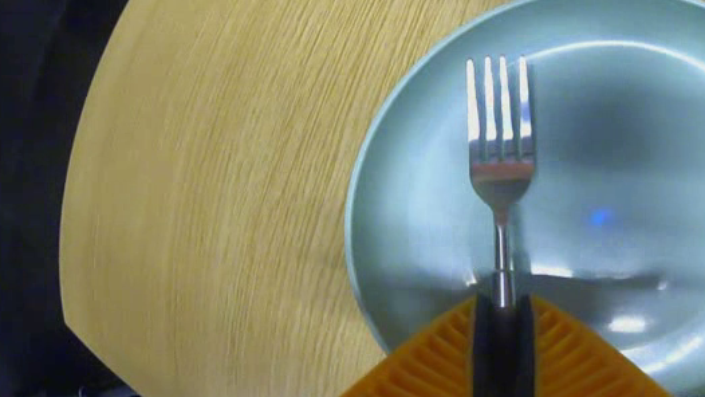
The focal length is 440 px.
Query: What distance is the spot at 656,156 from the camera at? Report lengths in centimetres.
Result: 14.6
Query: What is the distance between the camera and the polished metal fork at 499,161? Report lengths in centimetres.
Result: 17.2
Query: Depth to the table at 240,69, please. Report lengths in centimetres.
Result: 25.9
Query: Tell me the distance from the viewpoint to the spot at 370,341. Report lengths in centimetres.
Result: 20.9
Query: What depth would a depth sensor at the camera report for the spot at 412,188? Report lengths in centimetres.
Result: 18.6
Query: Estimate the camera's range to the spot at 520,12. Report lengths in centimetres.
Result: 15.1
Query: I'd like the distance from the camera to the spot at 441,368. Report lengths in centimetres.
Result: 10.6
